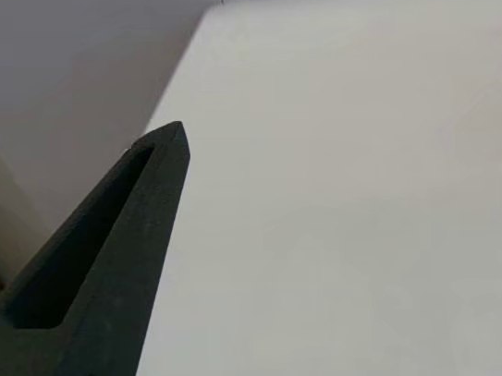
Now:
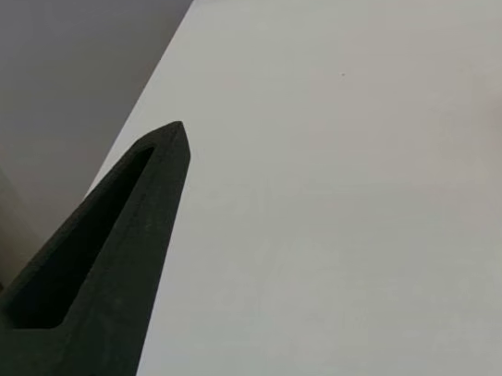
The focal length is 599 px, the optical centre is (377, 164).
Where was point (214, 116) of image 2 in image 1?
[221, 127]
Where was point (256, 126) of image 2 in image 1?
[271, 136]
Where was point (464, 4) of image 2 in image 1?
[473, 11]
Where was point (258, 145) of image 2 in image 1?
[273, 155]
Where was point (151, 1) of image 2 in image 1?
[164, 15]
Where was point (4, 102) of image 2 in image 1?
[21, 116]
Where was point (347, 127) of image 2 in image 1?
[360, 136]
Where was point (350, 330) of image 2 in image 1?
[369, 335]
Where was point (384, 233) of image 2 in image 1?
[399, 239]
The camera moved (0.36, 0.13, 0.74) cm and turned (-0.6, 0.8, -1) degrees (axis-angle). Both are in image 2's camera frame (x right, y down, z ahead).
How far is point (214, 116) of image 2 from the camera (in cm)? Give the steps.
Match in image 1: (221, 127)
Lens distortion: small
Corrected for the turn = (221, 127) rotated by (0.6, -0.8, 1) degrees = (213, 118)
Shift in y = 118 - 116 = 2 px, too small to triangulate
Estimated depth: about 50.3 cm
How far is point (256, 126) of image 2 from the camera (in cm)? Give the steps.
Match in image 1: (271, 136)
Lens distortion: small
Corrected for the turn = (271, 136) rotated by (0.6, -0.8, 1) degrees = (263, 128)
Shift in x = 263 - 256 = 7 px, too small to triangulate
Estimated depth: about 48.9 cm
